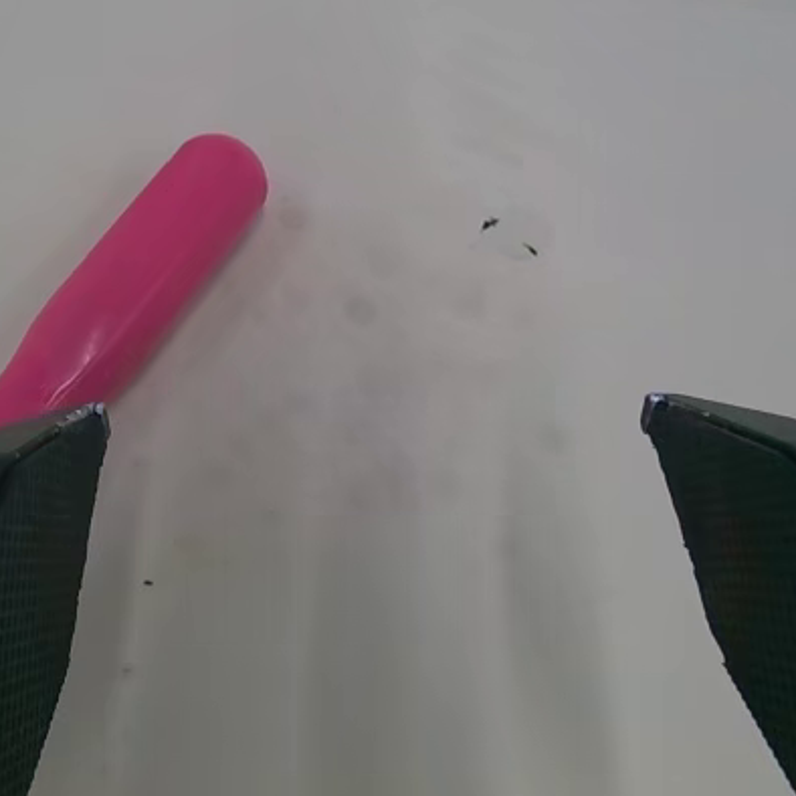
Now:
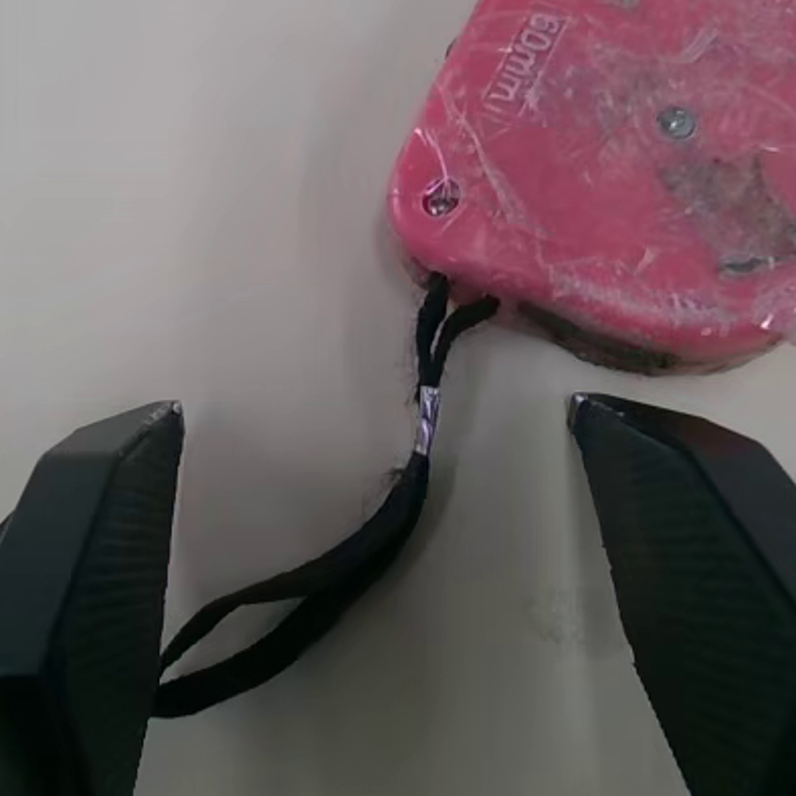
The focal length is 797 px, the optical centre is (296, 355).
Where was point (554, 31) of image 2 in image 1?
out of view
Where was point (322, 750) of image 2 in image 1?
out of view
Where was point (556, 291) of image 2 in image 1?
out of view
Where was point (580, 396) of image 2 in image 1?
on the gripper
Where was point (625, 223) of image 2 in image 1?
out of view
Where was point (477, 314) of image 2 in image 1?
out of view
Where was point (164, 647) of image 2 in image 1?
on the gripper
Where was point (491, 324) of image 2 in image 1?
out of view
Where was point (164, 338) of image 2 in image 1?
out of view
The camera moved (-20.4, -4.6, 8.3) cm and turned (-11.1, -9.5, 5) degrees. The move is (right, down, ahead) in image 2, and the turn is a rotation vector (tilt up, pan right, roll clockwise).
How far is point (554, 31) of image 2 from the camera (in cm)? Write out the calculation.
Match in image 1: out of view, so can't triangulate
Depth by eye ≈ 10.3 cm
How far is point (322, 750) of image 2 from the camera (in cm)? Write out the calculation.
Match in image 1: out of view, so can't triangulate
Depth by eye ≈ 9.3 cm
